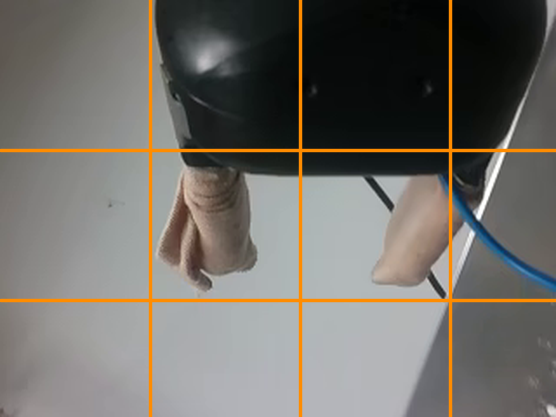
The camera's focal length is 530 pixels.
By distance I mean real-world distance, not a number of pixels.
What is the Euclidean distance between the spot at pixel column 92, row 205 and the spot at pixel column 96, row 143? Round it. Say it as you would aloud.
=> eighteen centimetres
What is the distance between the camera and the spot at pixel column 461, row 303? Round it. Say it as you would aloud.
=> twenty-seven centimetres
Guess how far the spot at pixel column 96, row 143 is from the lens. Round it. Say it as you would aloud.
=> one hundred thirty-nine centimetres
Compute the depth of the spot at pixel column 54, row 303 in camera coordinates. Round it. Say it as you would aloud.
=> one hundred twenty-three centimetres
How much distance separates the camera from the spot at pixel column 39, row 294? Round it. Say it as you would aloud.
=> one hundred twenty-six centimetres
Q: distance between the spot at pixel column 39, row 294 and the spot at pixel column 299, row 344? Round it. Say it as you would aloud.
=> sixty-five centimetres
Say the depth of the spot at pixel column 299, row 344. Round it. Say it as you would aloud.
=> one hundred two centimetres
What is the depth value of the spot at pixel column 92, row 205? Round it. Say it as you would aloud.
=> one hundred thirty-one centimetres
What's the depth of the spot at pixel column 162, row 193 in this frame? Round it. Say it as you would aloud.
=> one hundred twenty-five centimetres
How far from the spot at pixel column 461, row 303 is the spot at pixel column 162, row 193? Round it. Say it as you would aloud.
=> one hundred five centimetres
